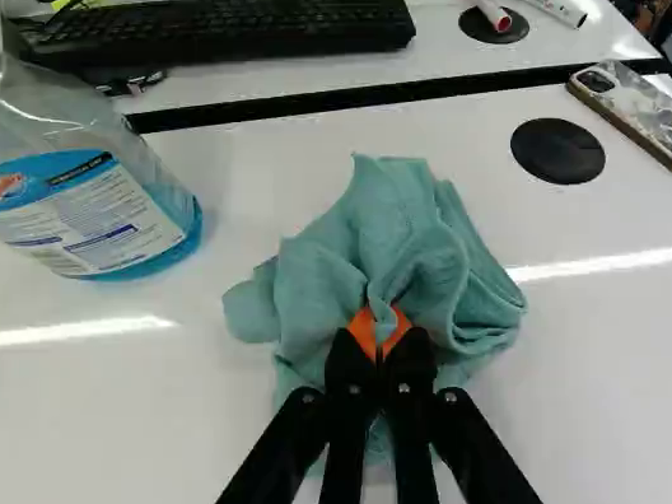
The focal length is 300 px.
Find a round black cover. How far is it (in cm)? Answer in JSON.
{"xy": [558, 149], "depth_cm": 29.9}
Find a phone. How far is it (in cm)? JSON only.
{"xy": [653, 116], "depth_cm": 30.7}
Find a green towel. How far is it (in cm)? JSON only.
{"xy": [383, 224], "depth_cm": 16.2}
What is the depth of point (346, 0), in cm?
37.1
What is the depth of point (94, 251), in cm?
19.9
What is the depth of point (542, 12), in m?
0.40
